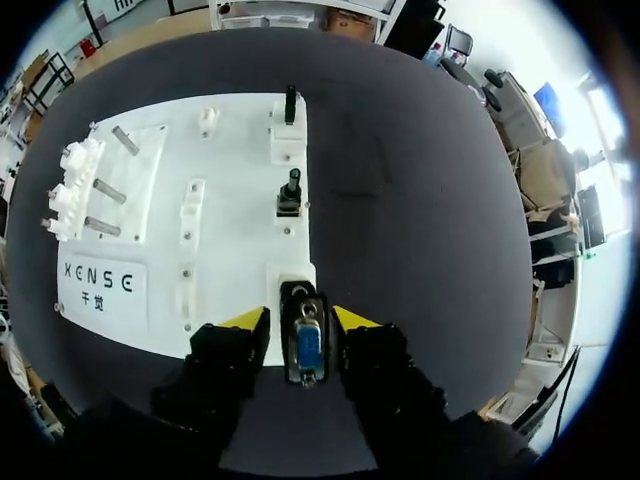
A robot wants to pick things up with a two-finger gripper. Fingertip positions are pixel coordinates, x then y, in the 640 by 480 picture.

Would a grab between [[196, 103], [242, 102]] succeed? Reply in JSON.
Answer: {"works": false, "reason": "misses"}

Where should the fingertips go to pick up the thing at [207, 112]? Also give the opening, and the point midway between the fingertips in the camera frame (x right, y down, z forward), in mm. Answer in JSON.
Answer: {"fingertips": [[192, 122], [225, 122]], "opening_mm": 35, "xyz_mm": [-96, -107, 167]}

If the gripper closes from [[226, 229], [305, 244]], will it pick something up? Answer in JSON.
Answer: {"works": false, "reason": "misses"}

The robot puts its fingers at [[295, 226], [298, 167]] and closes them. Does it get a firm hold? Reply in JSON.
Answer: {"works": true}

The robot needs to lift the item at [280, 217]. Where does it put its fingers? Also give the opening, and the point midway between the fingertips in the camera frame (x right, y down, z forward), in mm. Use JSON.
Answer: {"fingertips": [[263, 190], [315, 204]], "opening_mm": 32, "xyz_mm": [-11, -21, 123]}

